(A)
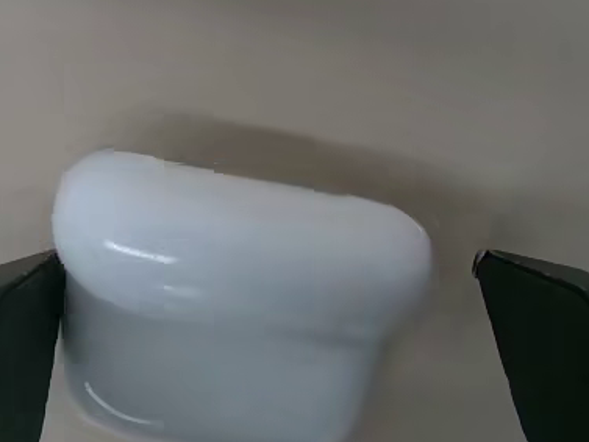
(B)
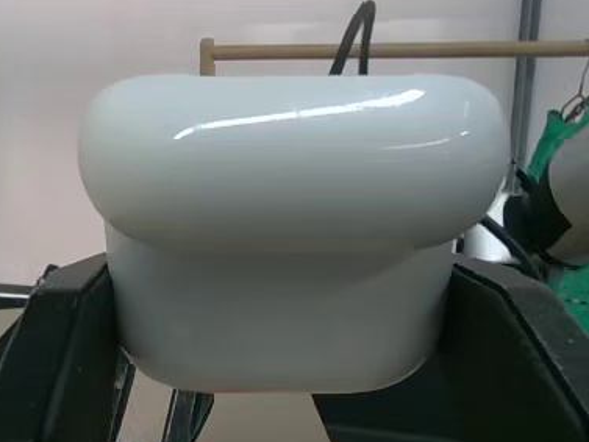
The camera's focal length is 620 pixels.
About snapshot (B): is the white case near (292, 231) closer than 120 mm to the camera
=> Yes.
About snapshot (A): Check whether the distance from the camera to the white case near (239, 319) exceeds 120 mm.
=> No.
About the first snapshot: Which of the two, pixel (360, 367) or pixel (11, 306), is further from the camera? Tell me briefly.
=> That would be pixel (360, 367).
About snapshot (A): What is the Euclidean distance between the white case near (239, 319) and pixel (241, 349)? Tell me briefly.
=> ~8 mm
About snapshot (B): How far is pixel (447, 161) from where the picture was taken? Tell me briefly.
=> Close to 75 mm.
